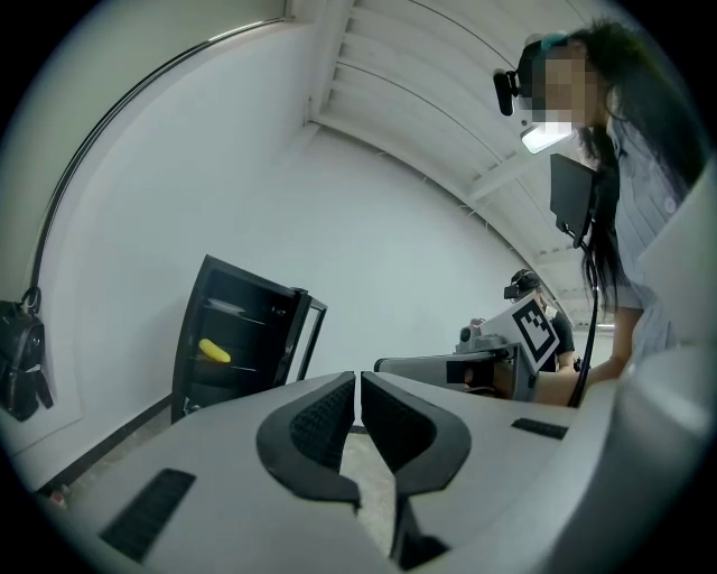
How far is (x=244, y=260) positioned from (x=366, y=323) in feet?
3.58

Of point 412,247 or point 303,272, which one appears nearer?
point 303,272

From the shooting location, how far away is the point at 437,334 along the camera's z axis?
1585 millimetres

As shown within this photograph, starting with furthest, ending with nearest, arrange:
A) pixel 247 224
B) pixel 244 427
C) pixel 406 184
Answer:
1. pixel 406 184
2. pixel 247 224
3. pixel 244 427

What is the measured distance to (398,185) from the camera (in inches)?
63.08

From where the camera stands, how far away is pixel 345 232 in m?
1.39

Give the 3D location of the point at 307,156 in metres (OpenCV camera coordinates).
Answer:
(-0.494, -1.243, 1.342)

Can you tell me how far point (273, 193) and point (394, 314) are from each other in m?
1.48

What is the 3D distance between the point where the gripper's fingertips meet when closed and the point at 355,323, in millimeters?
1279

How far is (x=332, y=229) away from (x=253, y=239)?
0.63 meters

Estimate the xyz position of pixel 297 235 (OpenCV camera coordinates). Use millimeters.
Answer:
(-493, -405, 1273)

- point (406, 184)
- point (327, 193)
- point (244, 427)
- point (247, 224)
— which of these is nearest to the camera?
point (244, 427)

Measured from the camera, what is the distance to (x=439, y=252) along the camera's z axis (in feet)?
5.50

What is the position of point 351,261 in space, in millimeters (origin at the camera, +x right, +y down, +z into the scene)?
(-68, -207, 1390)

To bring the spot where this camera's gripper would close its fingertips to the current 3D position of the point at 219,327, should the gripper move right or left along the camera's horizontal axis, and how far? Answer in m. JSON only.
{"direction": "left", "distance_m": 0.703}

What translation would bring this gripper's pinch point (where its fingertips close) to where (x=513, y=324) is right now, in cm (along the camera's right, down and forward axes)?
(13.0, -1.9, 0.9)

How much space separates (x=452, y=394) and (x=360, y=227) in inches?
58.57

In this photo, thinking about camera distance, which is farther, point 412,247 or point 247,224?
point 412,247

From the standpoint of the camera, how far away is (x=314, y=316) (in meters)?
0.94

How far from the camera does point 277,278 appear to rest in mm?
1208

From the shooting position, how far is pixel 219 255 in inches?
40.63

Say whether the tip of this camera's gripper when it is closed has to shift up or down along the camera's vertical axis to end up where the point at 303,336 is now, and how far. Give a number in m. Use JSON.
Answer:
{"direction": "down", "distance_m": 0.237}

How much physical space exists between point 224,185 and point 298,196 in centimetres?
61.8

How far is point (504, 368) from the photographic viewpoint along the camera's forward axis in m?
0.12

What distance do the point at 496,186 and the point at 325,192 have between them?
178.5cm

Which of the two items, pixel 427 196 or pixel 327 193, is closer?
pixel 327 193

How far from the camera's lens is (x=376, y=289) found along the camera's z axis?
143.7 centimetres
